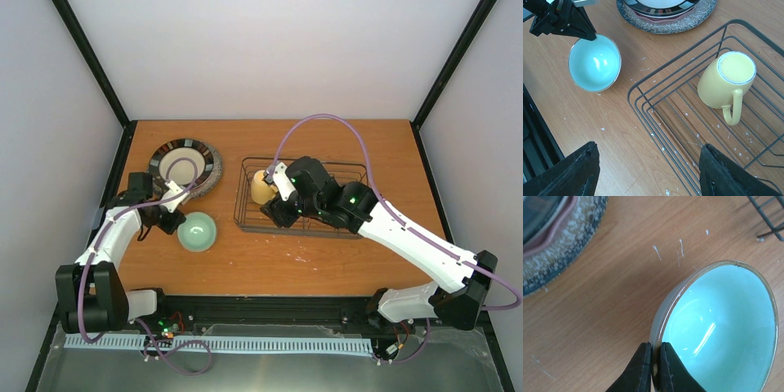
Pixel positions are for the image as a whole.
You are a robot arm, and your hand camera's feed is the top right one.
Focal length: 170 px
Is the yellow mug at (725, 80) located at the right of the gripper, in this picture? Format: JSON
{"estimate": true}
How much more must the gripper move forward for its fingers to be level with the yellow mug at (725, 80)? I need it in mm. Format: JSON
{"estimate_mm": 160}
